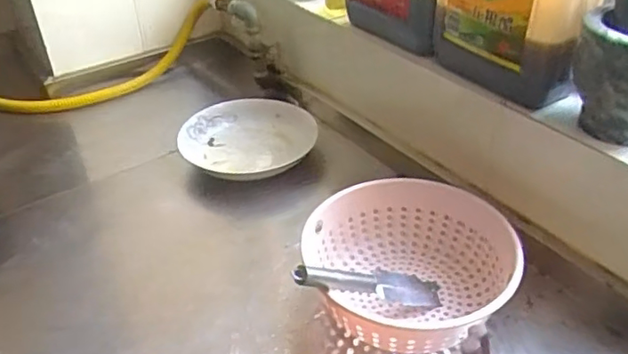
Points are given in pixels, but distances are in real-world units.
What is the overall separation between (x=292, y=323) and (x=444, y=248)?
0.637 feet

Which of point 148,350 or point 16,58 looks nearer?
point 148,350

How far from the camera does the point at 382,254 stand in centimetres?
68.2

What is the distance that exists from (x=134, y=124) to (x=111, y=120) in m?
0.043

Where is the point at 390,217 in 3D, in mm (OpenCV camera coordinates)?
(87, 46, 680)

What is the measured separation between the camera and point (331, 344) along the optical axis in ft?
1.920

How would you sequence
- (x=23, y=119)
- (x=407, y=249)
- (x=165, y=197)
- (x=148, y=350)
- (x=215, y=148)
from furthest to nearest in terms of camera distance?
1. (x=23, y=119)
2. (x=215, y=148)
3. (x=165, y=197)
4. (x=407, y=249)
5. (x=148, y=350)

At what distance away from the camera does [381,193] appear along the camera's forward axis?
2.209ft

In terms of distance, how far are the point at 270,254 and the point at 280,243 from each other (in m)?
0.022

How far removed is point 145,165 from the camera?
0.843m

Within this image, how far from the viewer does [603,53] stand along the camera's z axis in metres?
0.518

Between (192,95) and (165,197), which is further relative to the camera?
(192,95)

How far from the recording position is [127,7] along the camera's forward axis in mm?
1528

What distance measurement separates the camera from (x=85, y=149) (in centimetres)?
87.5

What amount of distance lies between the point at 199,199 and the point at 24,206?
224 millimetres

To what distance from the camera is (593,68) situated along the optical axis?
536 millimetres

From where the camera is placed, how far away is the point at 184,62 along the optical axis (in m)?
1.093

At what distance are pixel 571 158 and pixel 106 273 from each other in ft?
1.833

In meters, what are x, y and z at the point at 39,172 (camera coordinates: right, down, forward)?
(-0.383, -0.007, 0.827)

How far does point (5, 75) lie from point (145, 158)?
19.53 inches

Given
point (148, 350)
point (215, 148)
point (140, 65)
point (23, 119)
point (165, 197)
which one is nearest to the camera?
point (148, 350)

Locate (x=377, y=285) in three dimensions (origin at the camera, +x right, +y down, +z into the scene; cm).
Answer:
(6.1, 10.4, 56.5)

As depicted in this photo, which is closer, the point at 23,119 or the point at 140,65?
the point at 23,119
